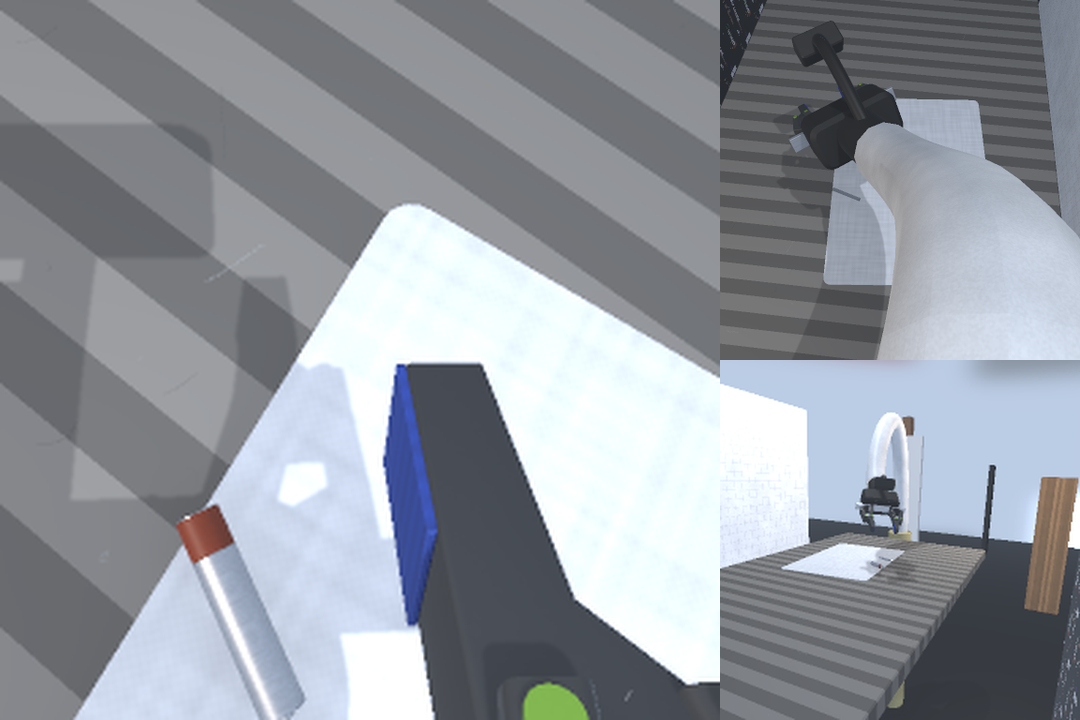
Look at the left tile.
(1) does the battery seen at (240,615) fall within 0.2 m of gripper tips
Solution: Yes.
